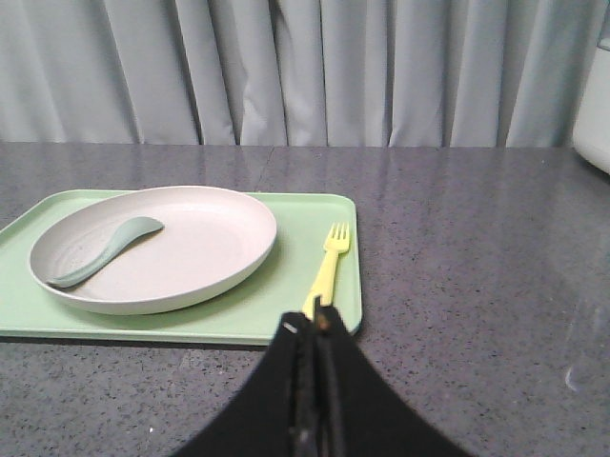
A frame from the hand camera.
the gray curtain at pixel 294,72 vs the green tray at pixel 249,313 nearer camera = The green tray.
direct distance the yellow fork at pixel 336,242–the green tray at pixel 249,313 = 13.7 centimetres.
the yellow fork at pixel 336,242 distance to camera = 48.5 centimetres.
